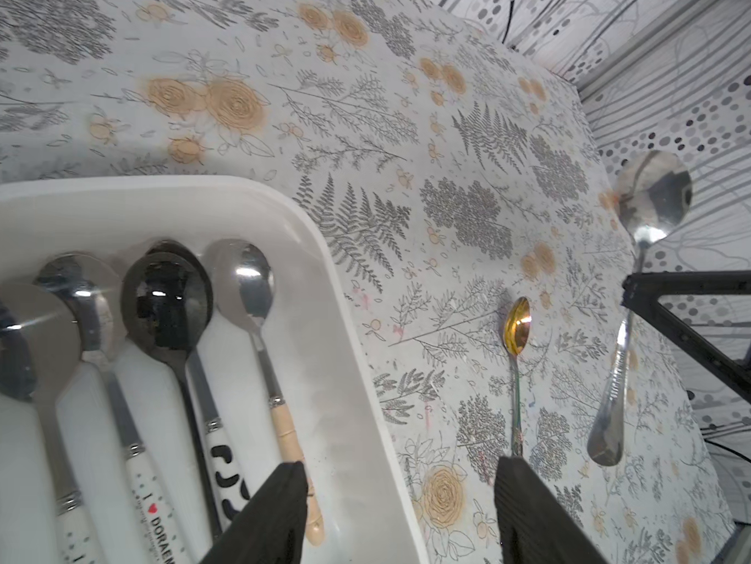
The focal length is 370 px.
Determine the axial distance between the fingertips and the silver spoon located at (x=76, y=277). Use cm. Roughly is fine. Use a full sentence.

Along the gripper's pointing direction, the silver spoon located at (x=76, y=277) lies ahead of the fingertips by 9cm.

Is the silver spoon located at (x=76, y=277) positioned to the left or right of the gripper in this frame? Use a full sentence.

The silver spoon located at (x=76, y=277) is positioned to the gripper's left.

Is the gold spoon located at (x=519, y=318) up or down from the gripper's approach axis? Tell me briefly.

Move down.

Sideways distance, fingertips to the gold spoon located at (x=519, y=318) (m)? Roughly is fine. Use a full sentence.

The arm's lateral step to align the jaws with the gold spoon located at (x=519, y=318) is 0.12m right.

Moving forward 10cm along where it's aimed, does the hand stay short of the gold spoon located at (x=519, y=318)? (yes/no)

Yes

